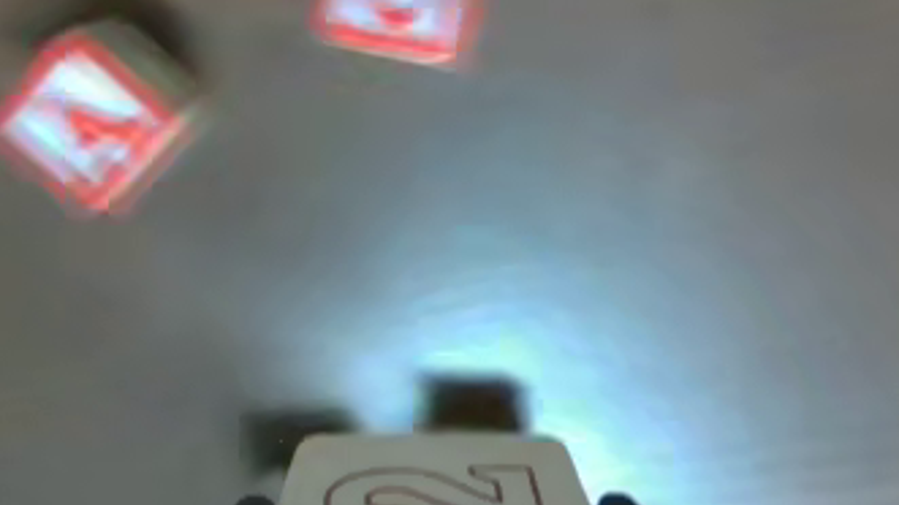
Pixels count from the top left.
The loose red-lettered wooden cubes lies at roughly 18.8 cm from the camera.
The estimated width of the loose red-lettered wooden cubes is 3.5 cm.
